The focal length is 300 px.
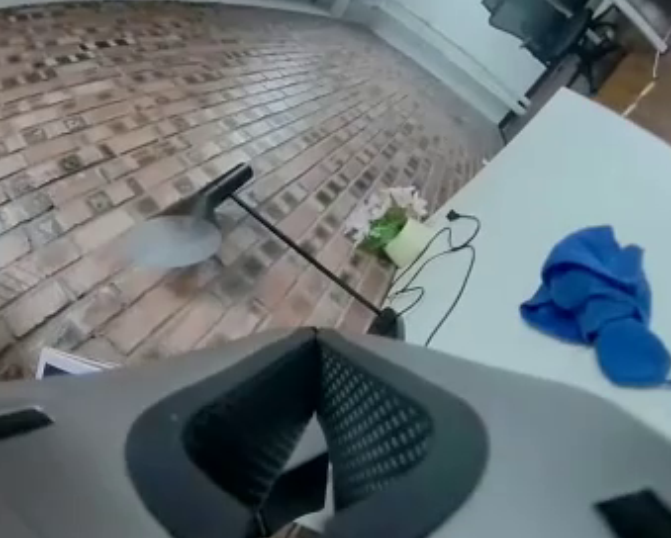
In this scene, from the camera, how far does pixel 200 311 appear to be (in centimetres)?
51.5

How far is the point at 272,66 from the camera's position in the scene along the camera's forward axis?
43.13 inches

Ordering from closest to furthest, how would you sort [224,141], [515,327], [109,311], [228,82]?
[515,327] → [109,311] → [224,141] → [228,82]

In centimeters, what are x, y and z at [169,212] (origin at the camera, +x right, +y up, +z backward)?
(-24.3, 7.2, -39.5)

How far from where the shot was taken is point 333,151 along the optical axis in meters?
0.992

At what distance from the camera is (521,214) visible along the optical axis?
0.440 m

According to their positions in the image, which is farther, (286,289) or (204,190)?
(286,289)

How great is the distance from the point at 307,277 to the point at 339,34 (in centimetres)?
242.3

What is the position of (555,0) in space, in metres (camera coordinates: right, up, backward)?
(1.976, 2.065, -1.526)

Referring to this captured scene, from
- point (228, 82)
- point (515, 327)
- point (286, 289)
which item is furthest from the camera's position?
point (228, 82)

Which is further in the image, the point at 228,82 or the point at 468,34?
the point at 468,34

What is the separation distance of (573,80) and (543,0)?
2.442 ft

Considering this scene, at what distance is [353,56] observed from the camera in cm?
182.7

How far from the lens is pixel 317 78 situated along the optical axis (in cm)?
126.0

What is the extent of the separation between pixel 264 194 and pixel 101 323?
1.516 feet

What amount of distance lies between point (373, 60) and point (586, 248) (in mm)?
2476

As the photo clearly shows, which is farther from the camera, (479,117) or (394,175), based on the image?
(479,117)

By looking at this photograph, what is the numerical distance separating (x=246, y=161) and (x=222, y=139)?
97 mm

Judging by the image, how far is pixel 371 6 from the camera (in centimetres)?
264.4

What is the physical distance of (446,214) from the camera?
0.774 m

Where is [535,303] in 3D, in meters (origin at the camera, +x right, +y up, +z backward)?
(0.201, -0.045, -0.286)

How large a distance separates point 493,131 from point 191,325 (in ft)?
11.082

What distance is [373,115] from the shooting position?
53.32 inches
